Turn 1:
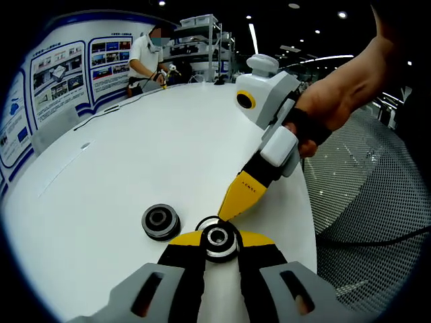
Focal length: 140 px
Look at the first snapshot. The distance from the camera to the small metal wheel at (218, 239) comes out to 0.123 m.
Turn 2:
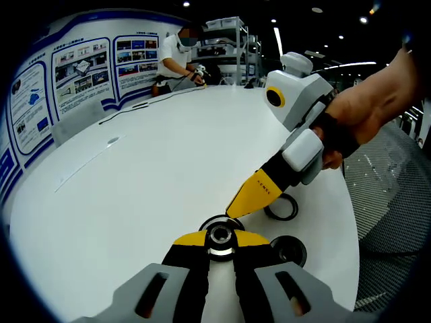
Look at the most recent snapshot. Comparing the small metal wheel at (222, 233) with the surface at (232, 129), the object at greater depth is the surface at (232, 129).
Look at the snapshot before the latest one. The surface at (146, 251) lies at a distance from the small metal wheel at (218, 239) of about 0.079 m.
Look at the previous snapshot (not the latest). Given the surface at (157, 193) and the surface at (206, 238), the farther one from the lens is the surface at (157, 193).
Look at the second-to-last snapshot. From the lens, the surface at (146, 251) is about 0.118 m away.
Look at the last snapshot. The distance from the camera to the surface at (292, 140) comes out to 0.097 m.
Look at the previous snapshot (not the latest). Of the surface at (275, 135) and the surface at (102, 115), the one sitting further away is the surface at (102, 115).
